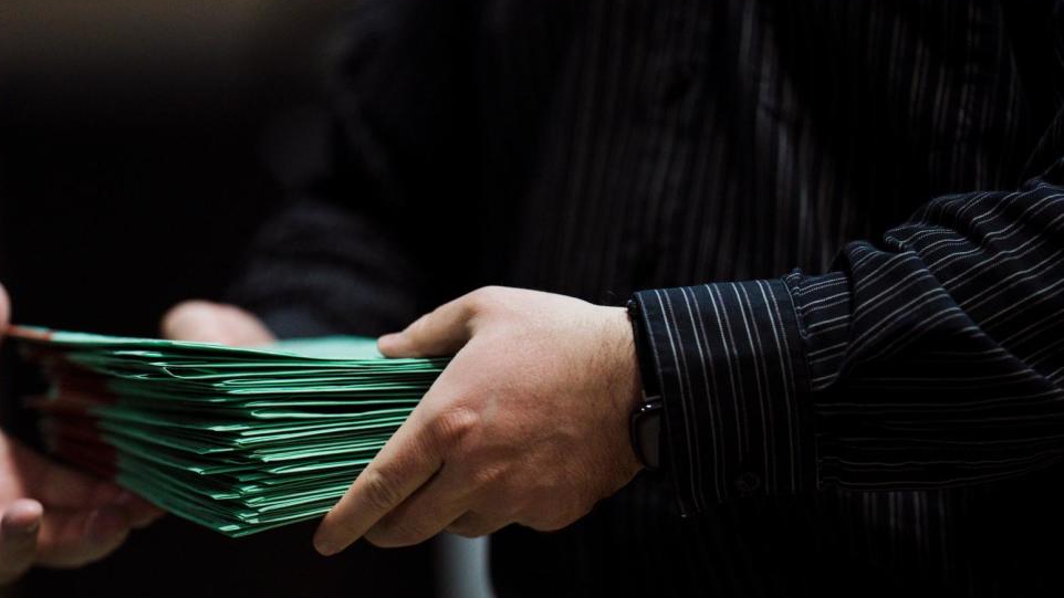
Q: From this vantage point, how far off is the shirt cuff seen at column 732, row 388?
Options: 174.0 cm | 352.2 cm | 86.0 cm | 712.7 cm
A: 86.0 cm
